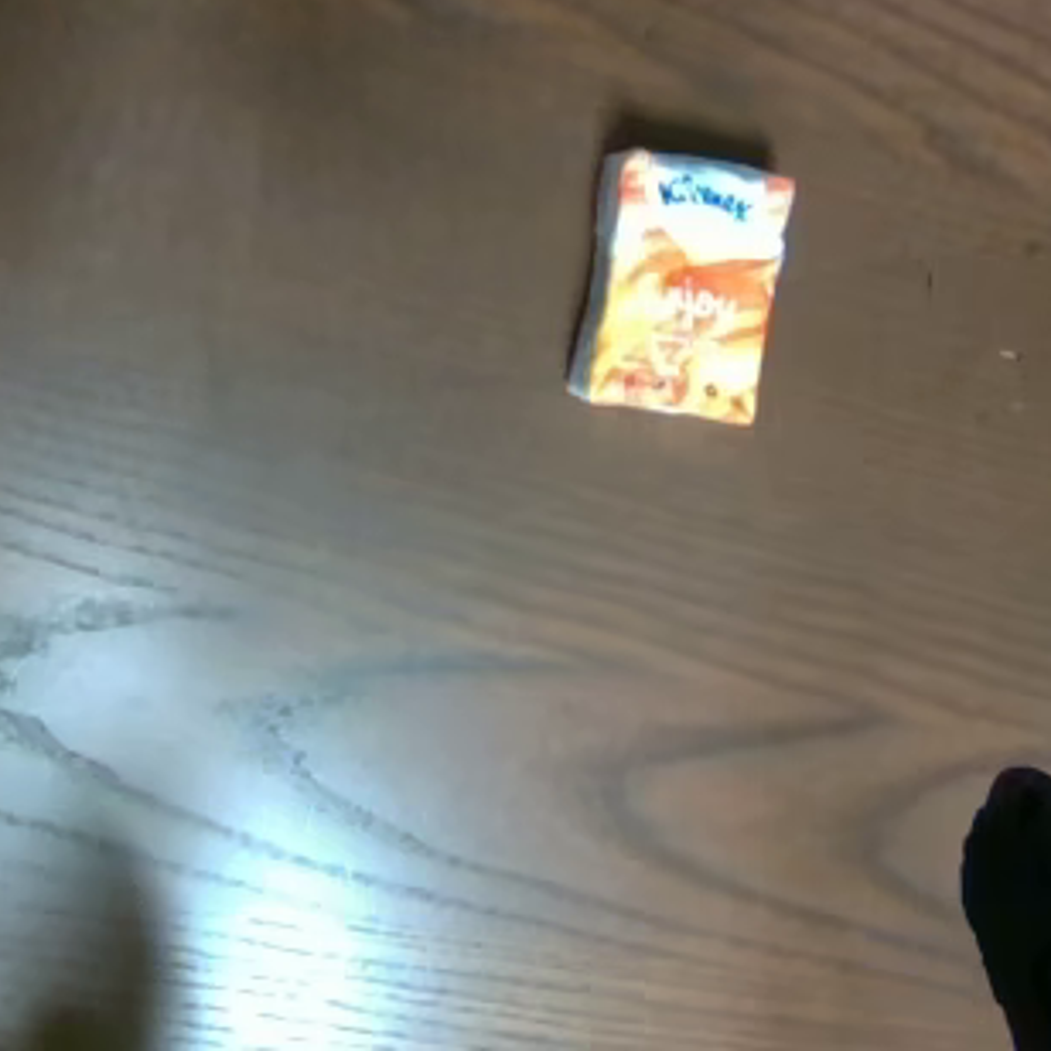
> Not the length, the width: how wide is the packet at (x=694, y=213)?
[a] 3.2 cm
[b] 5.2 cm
[b] 5.2 cm
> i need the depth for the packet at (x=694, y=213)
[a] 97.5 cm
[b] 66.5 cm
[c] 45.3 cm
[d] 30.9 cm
[d] 30.9 cm
